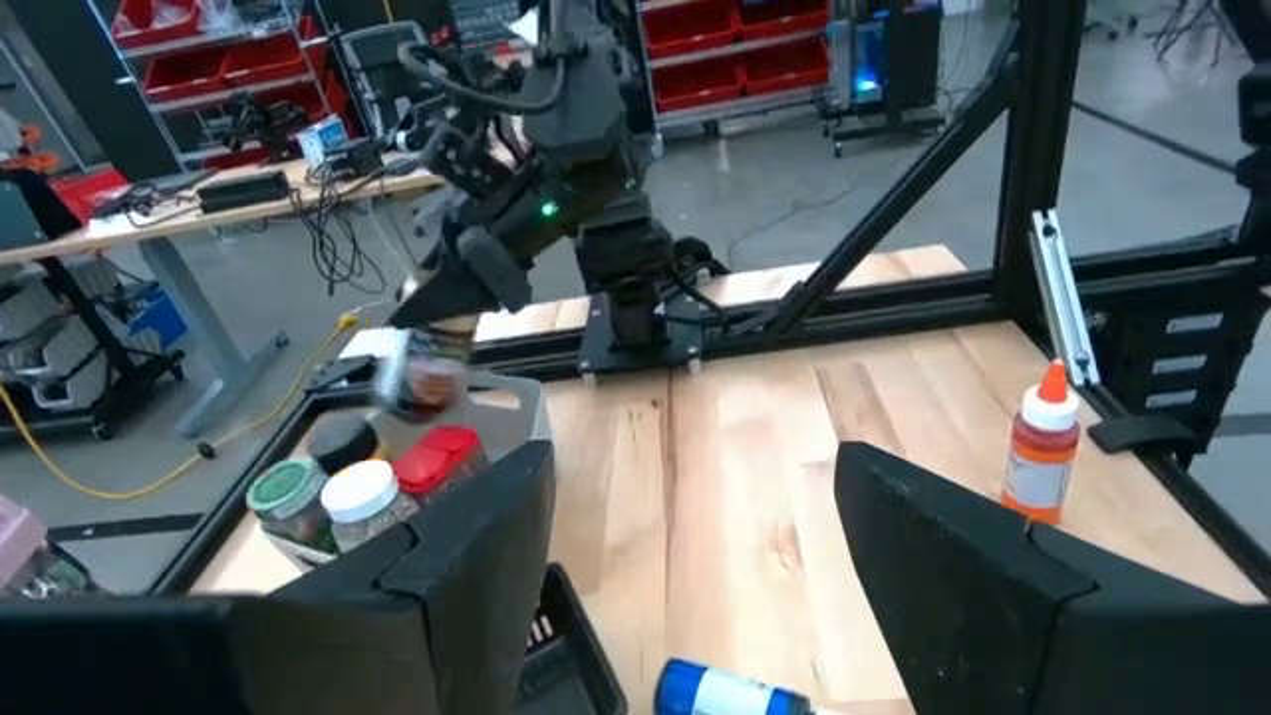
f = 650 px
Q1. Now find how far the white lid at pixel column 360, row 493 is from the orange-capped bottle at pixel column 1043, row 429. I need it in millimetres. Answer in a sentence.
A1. Measured point to point, the orange-capped bottle at pixel column 1043, row 429 and the white lid at pixel column 360, row 493 are 409 millimetres apart.

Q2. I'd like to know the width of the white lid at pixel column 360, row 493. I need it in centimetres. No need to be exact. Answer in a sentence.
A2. The true width of the white lid at pixel column 360, row 493 is 4 centimetres.

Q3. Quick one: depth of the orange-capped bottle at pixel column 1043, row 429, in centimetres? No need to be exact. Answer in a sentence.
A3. Looking through the camera, the orange-capped bottle at pixel column 1043, row 429 is about 37 centimetres away.

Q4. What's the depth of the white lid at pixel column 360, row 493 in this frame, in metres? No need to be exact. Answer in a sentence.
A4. The distance between the lens and the white lid at pixel column 360, row 493 is 0.39 metres.

